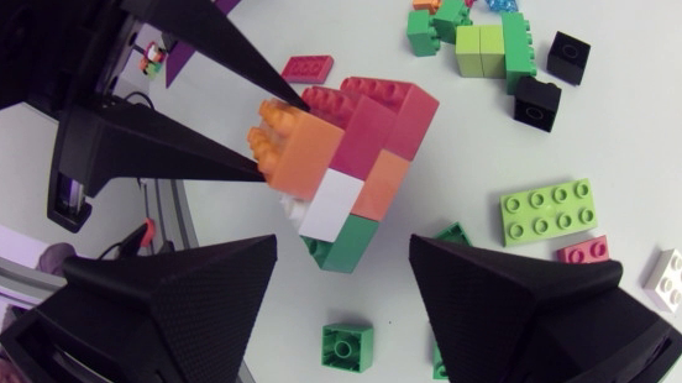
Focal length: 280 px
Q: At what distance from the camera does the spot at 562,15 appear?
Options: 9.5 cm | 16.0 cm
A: 16.0 cm
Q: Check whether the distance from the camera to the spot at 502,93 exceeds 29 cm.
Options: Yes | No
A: No
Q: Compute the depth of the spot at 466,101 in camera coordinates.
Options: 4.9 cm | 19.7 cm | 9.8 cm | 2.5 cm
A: 19.7 cm
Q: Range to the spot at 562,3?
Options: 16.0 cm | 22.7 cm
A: 16.0 cm
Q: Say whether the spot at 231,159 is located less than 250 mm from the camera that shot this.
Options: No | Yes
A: Yes
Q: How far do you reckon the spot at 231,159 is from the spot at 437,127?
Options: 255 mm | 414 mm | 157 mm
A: 157 mm
